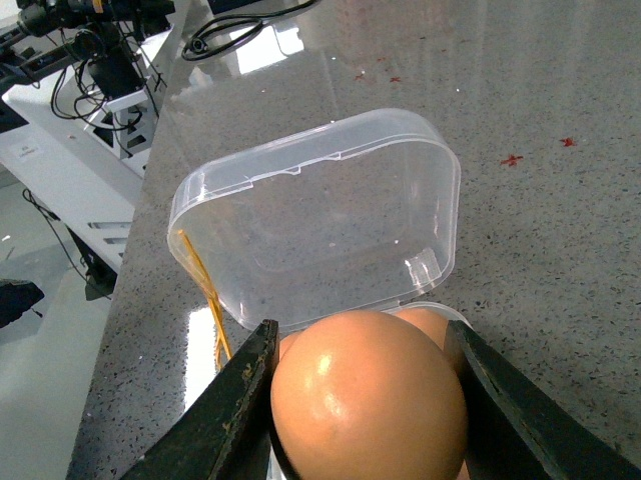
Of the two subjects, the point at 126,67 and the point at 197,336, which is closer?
the point at 197,336

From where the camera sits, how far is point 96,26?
2.990 ft

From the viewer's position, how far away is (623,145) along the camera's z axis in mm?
297

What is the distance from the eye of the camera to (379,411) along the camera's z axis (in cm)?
7.0

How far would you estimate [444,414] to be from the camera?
7.3 centimetres

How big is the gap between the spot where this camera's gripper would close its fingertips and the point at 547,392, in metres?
0.14

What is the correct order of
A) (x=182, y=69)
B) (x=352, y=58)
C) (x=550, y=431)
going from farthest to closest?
(x=182, y=69)
(x=352, y=58)
(x=550, y=431)

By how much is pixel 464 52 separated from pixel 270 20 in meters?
0.57

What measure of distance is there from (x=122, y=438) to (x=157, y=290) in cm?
11.8

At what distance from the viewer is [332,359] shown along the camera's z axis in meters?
0.08

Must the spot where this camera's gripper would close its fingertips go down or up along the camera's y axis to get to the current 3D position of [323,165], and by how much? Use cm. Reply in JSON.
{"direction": "up", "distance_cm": 4.8}

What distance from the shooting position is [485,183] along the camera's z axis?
309 millimetres

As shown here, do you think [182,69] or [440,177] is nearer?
[440,177]

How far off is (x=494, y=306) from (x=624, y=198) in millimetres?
124

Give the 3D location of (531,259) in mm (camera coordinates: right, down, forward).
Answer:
(131, 9, 246)

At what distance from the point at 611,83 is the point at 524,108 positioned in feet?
0.26

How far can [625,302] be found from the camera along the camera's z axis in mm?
210

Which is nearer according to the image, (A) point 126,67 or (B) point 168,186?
(B) point 168,186

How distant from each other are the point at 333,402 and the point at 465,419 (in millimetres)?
28

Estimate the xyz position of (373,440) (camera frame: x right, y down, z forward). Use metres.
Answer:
(0.009, 0.034, 0.068)

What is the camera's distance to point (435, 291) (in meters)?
0.25

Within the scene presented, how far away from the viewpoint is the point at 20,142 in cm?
114.4

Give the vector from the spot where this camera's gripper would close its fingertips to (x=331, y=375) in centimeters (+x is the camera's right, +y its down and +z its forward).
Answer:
(-0.6, 0.2, -2.5)

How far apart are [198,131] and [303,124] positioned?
0.537ft

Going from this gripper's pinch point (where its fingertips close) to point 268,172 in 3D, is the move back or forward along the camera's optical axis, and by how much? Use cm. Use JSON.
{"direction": "forward", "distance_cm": 2.6}

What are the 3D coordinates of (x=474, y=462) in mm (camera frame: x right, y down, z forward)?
(32, 45, 82)

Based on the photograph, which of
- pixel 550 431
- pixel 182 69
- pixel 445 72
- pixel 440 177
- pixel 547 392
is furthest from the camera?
pixel 182 69
